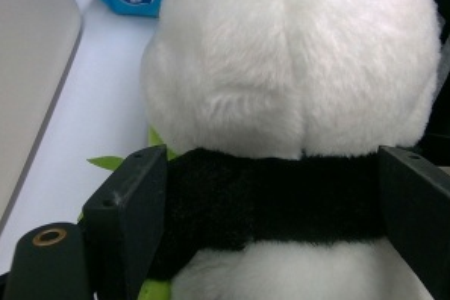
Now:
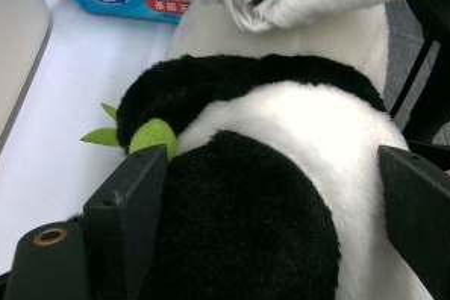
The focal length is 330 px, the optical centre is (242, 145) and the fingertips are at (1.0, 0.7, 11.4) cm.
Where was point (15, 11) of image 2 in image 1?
[52, 13]
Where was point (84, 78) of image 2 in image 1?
[113, 74]
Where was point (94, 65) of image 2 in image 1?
[122, 63]
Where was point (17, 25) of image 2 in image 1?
[53, 26]
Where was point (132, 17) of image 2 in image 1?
[157, 16]
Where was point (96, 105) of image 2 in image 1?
[125, 100]
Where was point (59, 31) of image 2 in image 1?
[90, 32]
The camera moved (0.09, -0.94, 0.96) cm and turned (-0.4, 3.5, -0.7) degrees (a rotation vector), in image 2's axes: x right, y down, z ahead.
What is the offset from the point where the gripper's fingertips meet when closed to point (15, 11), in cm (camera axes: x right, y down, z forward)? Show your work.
In image 1: (52, 13)
Lens distortion: small
With the camera's turn undone = (52, 13) rotated by (0.4, -3.5, 0.7) degrees = (25, 3)
Parallax in x = 25 - 15 = 10 px
Pixels from centre = 25 - 242 = -217 px
Depth = (focal length * move right - pixels from centre * move ahead) / parallax = (330 * 0.09 - (-217) * 0.96) / 10 = (29.7 - (-208.32)) / 10 = 238.02 / 10 = 23.8 cm
Right of the camera: about -16.5 cm
Down from the camera: about -9.8 cm
From the fingertips = (right, down, depth) - fingertips = (-16.5, -9.8, 23.8) - (1.0, 0.7, 11.4) = (-17.5, -10.5, 12.4) cm
Between the fingers? no
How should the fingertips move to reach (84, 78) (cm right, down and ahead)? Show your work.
In image 1: (113, 74)
Lens distortion: small, but the shift is too small to rely on once the turn is undone
Estimated depth: about 26.2 cm
Right of the camera: about -12.7 cm
Down from the camera: about -5.4 cm
From the fingertips = (right, down, depth) - fingertips = (-12.7, -5.4, 26.2) - (1.0, 0.7, 11.4) = (-13.7, -6.1, 14.8) cm
Between the fingers? no
